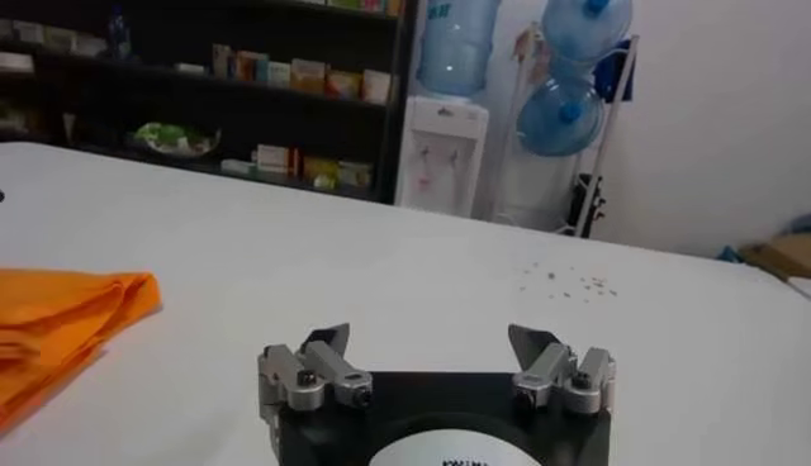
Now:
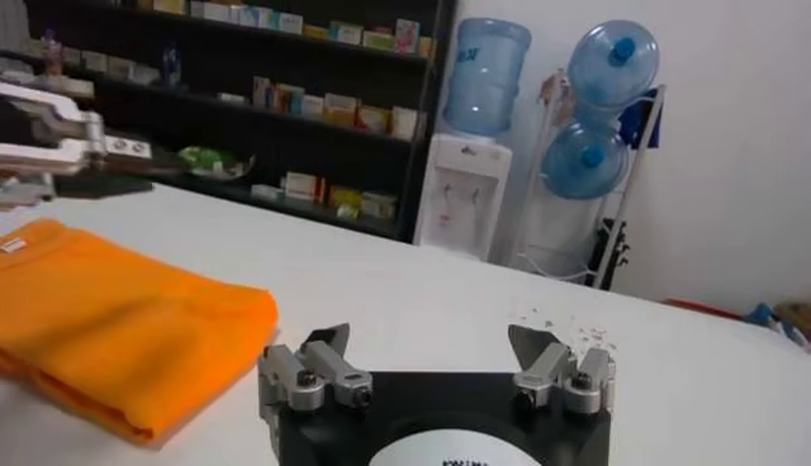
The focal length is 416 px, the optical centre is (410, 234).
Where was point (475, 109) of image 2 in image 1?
[450, 68]
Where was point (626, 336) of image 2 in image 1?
[625, 282]
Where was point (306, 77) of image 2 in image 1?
[269, 43]
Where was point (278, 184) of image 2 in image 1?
[249, 158]
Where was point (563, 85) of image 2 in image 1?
[537, 40]
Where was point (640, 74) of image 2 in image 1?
[614, 24]
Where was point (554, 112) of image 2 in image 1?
[529, 68]
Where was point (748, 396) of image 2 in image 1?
[743, 330]
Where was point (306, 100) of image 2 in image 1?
[271, 67]
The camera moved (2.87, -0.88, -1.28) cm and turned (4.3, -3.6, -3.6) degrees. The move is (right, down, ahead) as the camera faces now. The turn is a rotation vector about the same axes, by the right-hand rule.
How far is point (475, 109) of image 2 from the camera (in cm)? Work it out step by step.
In image 1: (450, 68)
Lens distortion: small
With the camera's turn undone = (450, 68) rotated by (-4.3, 3.6, 3.6) degrees = (484, 105)
Shift in x = 484 - 475 = 9 px, too small to triangulate
Estimated depth: about 153.0 cm
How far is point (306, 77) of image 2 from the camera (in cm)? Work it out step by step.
In image 1: (269, 43)
Lens distortion: small
With the camera's turn undone = (269, 43) rotated by (-4.3, 3.6, 3.6) degrees = (312, 75)
Shift in x = 312 - 306 = 6 px, too small to triangulate
Estimated depth: about 189.7 cm
